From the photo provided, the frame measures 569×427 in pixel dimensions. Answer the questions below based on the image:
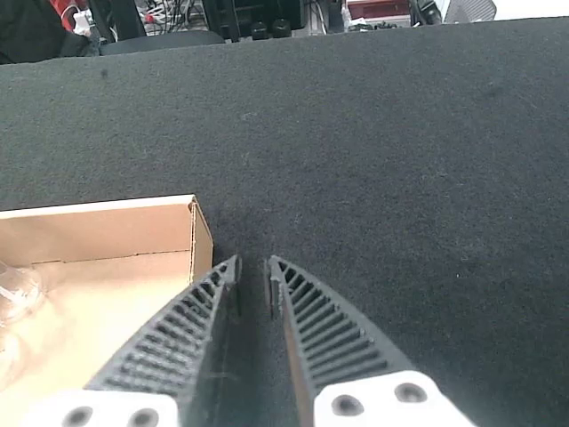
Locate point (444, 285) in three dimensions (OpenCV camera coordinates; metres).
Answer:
(0.096, 0.044, 0.236)

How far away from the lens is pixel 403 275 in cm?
24.2

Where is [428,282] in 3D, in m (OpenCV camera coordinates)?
(0.087, 0.043, 0.237)

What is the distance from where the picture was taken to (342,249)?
255mm

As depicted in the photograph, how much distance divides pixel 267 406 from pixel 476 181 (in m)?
0.20

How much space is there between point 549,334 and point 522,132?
0.15m

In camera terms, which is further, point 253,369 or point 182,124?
point 182,124

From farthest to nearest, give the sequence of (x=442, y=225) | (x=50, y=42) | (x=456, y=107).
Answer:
(x=50, y=42) > (x=456, y=107) > (x=442, y=225)

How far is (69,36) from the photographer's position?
1.08m

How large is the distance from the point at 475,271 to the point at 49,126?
0.35 m

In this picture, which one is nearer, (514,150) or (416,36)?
(514,150)

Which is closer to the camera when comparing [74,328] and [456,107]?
[74,328]

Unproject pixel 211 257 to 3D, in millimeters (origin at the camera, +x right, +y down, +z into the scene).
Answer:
(-42, 30, 251)

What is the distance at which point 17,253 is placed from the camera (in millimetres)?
254

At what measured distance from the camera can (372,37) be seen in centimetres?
37.4

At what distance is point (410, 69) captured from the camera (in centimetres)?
34.5

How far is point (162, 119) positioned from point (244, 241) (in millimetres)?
144

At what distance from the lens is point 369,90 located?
1.106 ft

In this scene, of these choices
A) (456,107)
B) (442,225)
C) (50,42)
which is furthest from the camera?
(50,42)

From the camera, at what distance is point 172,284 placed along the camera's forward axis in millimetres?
247

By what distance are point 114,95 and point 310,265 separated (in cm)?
24.5

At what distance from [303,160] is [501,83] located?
0.17m

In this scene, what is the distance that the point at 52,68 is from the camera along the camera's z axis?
1.308ft
